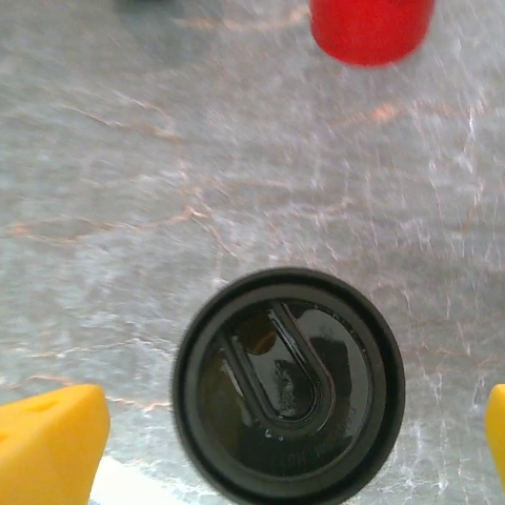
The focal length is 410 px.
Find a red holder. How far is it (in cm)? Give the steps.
Position in the image: (360, 32)
Endpoints: (312, 33), (425, 33)
Size in the image = 425 - 312 = 113 px
Physical size: about 8.1 cm
Depth = focal length * physical size / size in the image = 410 * 8.1 / 113 = 29.4 cm
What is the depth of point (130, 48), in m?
0.325
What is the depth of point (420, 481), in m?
0.224
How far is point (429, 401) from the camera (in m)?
0.235
